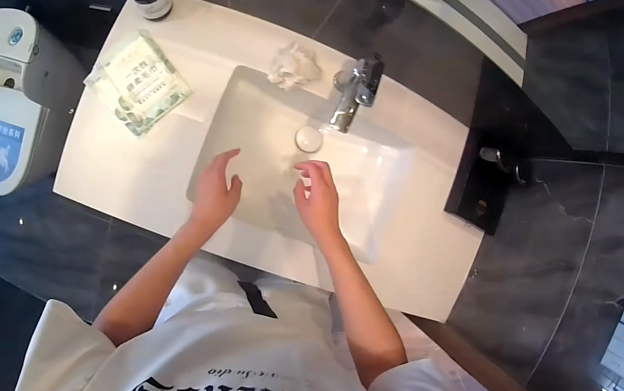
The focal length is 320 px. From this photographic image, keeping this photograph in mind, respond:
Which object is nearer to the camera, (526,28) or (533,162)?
(533,162)

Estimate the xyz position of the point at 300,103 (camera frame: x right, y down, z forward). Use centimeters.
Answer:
(-2.6, -24.5, 82.7)

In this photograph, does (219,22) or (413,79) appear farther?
(413,79)

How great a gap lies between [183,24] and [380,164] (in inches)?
23.08

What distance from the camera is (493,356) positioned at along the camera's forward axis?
0.64m

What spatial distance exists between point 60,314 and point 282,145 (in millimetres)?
650

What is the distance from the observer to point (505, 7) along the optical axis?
1750 mm

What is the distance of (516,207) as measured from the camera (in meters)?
0.77

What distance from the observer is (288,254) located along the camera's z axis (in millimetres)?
710

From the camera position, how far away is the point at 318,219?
0.56 metres

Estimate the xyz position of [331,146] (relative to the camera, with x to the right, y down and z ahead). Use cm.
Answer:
(5.4, -12.9, 83.7)

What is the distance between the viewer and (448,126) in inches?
31.37

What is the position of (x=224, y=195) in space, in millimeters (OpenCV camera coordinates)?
(-146, 0, 516)

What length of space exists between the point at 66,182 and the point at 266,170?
1.627 feet

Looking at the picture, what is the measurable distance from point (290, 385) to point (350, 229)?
1.765 feet

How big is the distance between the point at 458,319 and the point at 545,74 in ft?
2.93

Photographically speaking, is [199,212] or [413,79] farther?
[413,79]

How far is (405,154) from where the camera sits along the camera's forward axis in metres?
0.81

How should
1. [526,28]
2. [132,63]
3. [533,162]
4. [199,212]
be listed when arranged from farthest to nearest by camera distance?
[526,28]
[533,162]
[132,63]
[199,212]

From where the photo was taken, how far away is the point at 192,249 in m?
0.46

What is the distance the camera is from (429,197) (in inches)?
31.83

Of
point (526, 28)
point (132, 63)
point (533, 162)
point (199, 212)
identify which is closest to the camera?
point (199, 212)

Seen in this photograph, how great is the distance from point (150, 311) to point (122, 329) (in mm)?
50
